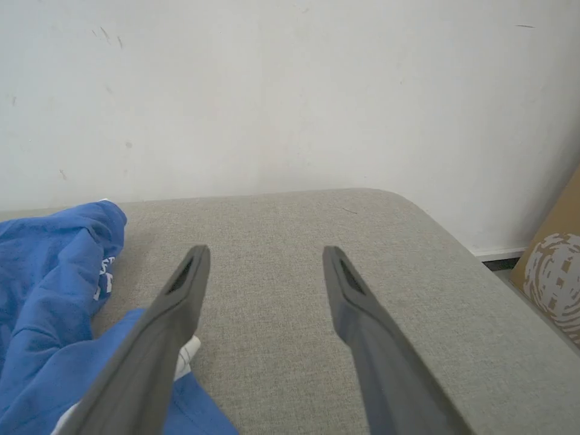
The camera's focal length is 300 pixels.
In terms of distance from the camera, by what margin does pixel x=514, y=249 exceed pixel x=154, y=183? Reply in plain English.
Roughly 28.3 cm farther from the camera.
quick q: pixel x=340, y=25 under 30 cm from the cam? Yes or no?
No.
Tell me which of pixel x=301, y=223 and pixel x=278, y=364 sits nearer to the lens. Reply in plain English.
That's pixel x=278, y=364.
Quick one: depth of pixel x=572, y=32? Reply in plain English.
That's 50.6 cm.
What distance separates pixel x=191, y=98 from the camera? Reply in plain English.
It's 45.7 cm away.
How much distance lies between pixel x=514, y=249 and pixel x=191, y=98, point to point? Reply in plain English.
86.2 cm or so.
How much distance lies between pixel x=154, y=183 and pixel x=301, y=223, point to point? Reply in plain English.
~31.0 cm
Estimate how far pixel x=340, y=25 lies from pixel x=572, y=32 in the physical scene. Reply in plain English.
approx 41.0 cm
